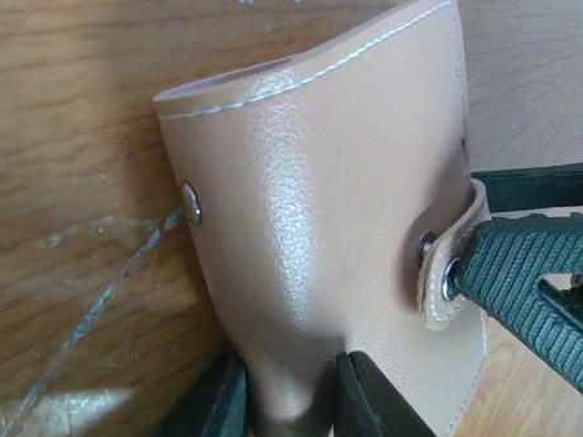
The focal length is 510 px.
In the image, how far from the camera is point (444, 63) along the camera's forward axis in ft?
0.34

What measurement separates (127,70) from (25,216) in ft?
0.09

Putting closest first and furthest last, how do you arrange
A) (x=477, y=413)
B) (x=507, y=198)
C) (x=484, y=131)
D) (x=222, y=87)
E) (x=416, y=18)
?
(x=222, y=87)
(x=416, y=18)
(x=507, y=198)
(x=484, y=131)
(x=477, y=413)

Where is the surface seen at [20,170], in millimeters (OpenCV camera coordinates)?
(-37, -7, 67)

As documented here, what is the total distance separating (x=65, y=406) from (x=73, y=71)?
49mm

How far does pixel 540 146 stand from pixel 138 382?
0.597 ft

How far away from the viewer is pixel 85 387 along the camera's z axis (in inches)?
3.07

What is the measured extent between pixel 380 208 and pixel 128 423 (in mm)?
57

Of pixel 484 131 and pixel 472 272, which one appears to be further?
pixel 484 131

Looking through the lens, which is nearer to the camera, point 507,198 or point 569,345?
point 569,345

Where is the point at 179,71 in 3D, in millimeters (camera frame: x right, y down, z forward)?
(-18, -24, 82)

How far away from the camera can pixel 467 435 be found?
0.19 meters

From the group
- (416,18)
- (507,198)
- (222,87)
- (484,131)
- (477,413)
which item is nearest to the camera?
(222,87)

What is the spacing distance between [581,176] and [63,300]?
0.415 feet

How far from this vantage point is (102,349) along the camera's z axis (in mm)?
79

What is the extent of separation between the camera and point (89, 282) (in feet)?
0.25

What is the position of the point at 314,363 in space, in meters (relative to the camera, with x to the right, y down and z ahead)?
(0.004, 0.024, 0.085)

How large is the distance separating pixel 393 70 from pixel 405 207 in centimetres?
2.7

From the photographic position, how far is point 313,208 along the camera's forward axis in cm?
7.8

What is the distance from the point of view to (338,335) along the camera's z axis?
88mm

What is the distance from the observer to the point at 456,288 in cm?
10.8

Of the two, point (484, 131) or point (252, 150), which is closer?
point (252, 150)

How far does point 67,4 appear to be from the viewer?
68 mm
